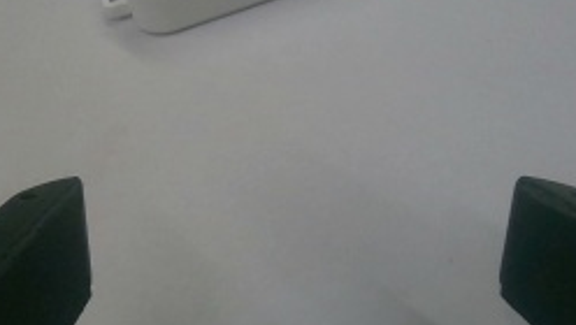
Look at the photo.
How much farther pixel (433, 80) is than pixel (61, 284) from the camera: 96 millimetres.
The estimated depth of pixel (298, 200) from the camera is 148 millimetres.
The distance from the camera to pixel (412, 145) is 157 millimetres.
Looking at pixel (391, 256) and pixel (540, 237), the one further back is pixel (391, 256).
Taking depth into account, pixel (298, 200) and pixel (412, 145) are 39 millimetres apart.
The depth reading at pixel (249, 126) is 170 millimetres.
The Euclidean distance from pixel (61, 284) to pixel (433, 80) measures 137 millimetres.
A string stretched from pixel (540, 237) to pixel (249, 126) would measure 103 millimetres.
